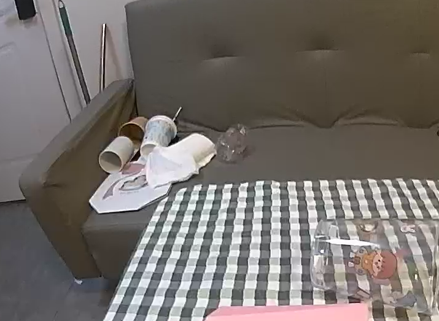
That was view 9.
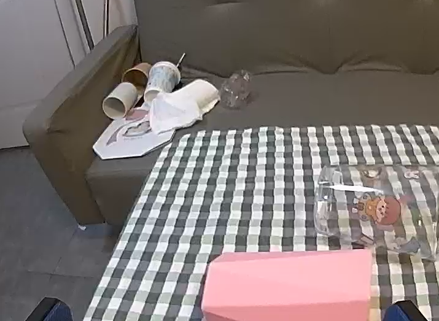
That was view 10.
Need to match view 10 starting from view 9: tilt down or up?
down
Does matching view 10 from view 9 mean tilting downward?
yes
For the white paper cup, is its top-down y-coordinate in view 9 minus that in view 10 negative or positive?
positive
